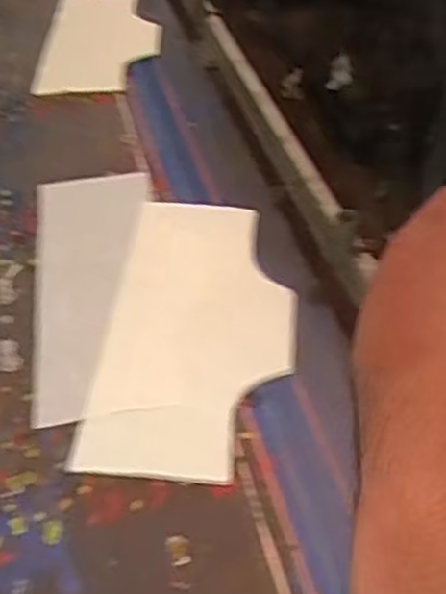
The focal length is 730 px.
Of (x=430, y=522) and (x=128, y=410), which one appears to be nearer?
(x=430, y=522)

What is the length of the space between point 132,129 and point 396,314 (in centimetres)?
62.3

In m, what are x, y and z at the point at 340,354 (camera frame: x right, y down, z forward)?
(0.095, 0.045, 0.604)

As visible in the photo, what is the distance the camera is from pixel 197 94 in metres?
0.90

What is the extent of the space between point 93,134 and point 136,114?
0.06 m

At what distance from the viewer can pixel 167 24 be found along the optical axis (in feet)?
3.53

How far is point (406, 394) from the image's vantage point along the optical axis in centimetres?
22.9

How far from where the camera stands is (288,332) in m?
0.62

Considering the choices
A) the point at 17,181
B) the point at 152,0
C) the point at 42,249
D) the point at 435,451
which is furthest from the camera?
the point at 152,0

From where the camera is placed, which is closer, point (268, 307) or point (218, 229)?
point (268, 307)

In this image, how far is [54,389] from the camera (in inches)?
22.89

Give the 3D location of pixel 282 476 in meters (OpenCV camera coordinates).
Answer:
(0.041, 0.123, 0.530)

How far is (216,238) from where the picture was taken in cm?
70.6

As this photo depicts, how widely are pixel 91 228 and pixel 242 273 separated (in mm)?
156

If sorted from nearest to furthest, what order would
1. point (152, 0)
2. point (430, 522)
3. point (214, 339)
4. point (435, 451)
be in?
1. point (430, 522)
2. point (435, 451)
3. point (214, 339)
4. point (152, 0)

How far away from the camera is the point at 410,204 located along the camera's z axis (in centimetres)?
204.1

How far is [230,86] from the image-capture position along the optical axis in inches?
35.34

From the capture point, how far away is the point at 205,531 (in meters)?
0.51

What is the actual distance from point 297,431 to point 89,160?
403 millimetres

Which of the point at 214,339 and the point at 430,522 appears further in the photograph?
the point at 214,339

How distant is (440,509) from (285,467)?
364 mm

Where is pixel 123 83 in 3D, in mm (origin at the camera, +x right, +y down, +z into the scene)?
(-128, -274, 905)

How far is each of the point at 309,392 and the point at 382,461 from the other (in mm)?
376
